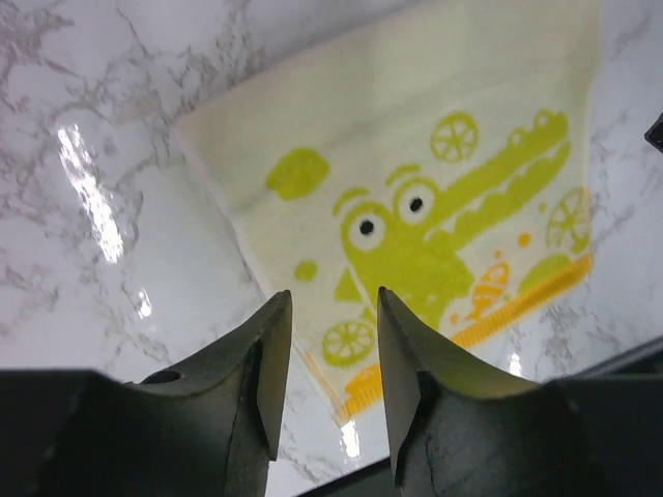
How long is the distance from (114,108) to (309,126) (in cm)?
9.2

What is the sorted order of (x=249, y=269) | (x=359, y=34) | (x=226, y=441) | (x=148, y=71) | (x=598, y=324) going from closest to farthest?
(x=226, y=441) → (x=148, y=71) → (x=359, y=34) → (x=249, y=269) → (x=598, y=324)

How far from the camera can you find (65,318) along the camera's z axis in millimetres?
212

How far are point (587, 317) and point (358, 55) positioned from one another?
1.032 feet

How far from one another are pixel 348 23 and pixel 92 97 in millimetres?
129

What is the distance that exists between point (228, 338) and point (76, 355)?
17.3 centimetres

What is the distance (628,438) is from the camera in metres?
0.031

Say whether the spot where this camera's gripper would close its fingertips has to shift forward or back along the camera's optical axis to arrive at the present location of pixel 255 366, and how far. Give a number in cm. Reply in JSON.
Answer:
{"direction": "back", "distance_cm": 6.4}

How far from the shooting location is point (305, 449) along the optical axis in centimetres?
30.6

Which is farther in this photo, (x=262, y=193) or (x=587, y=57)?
(x=587, y=57)

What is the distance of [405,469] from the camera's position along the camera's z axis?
0.089 metres

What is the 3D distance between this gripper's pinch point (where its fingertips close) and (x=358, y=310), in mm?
123

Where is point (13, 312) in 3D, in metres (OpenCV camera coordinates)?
(-0.163, 0.031, 0.202)

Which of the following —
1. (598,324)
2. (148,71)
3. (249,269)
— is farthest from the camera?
(598,324)

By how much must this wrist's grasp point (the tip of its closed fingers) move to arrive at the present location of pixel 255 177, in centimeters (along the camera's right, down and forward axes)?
(-4.2, -5.7, 6.6)

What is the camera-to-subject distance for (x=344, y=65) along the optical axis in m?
0.215

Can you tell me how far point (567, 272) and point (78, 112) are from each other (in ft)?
1.138

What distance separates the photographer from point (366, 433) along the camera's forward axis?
323mm

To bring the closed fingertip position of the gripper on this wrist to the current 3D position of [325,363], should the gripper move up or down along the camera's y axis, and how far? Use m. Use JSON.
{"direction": "down", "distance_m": 0.060}

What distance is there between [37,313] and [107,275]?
0.126 feet

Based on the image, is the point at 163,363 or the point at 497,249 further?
the point at 497,249

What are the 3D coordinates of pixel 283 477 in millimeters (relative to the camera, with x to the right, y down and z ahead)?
(-42, 175, 310)

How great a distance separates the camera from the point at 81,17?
0.171 metres

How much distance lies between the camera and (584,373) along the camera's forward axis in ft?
1.315

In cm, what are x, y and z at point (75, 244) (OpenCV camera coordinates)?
(-13.1, -0.3, 20.1)

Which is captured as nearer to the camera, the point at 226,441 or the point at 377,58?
the point at 226,441

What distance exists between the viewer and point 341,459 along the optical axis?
32.3 centimetres
